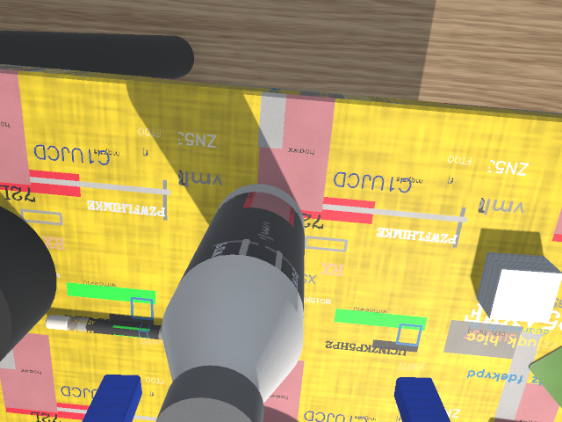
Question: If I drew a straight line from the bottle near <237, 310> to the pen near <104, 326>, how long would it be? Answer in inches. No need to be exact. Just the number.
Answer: 7

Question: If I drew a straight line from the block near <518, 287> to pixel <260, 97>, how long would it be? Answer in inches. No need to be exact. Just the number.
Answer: 7

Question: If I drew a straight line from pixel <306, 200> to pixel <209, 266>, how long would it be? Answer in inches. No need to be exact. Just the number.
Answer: 4

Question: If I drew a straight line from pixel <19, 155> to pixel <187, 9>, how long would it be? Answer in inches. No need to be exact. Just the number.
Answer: 33

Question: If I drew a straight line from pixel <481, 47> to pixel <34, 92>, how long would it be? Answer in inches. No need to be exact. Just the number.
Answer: 38

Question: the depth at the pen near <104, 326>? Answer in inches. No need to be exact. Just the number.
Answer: 12

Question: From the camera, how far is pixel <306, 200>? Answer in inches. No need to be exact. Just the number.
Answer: 10

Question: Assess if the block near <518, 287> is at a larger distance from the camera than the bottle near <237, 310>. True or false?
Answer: true

